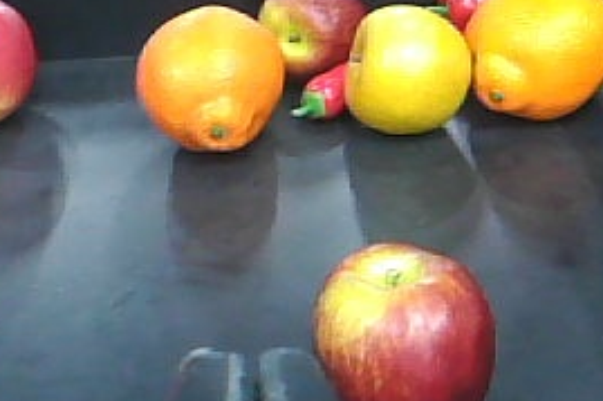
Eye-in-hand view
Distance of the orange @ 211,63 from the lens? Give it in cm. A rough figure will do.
68

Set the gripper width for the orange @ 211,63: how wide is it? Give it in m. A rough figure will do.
0.09

